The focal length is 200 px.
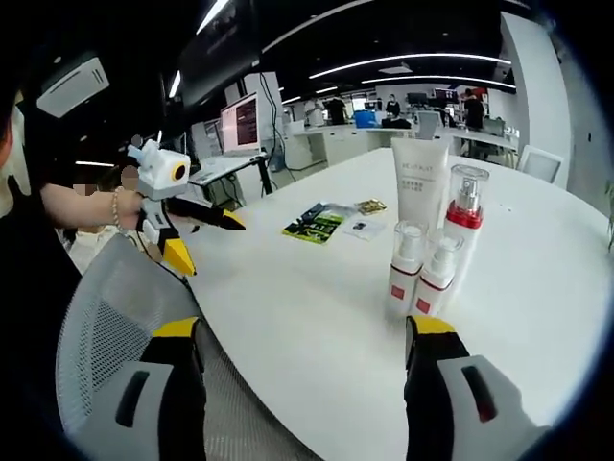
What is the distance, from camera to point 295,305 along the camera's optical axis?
0.26m

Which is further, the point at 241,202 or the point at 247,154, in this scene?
the point at 241,202

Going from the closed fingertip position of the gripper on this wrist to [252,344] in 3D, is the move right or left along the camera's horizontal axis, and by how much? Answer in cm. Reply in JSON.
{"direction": "left", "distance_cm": 7.5}

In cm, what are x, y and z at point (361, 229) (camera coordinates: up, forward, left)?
(0.4, 39.5, -11.4)

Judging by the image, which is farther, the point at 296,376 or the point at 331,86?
the point at 331,86

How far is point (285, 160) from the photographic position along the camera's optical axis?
3812 mm

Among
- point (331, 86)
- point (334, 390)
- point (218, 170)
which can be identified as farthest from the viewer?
point (331, 86)

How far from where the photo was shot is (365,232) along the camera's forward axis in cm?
38.2

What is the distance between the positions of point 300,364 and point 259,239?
29.7 centimetres

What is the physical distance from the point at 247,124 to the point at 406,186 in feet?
2.28

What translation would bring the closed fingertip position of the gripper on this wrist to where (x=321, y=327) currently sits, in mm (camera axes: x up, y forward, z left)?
(-62, 98, -10)

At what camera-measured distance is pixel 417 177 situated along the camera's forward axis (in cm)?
17.4

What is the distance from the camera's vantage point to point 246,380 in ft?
0.58

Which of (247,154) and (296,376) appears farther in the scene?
(247,154)

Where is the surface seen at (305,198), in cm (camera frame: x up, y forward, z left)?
(9.7, 59.3, -0.4)

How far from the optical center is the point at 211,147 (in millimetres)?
4537

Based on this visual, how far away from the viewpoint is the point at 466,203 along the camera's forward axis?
5.45 inches

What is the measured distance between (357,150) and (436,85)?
396.6cm

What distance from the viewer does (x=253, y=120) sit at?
0.65 m

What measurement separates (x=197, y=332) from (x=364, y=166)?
2.702 ft

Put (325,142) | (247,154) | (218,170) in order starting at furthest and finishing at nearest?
(325,142)
(247,154)
(218,170)

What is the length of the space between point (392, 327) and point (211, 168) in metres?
0.80

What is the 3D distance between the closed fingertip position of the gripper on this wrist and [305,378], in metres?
0.11

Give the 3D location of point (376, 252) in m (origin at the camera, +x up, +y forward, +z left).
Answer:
(-0.035, 0.325, -0.122)

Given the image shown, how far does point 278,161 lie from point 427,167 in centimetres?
399.1

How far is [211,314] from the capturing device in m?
0.27

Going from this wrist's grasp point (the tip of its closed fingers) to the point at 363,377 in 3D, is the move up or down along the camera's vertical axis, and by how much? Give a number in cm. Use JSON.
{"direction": "down", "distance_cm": 9.2}
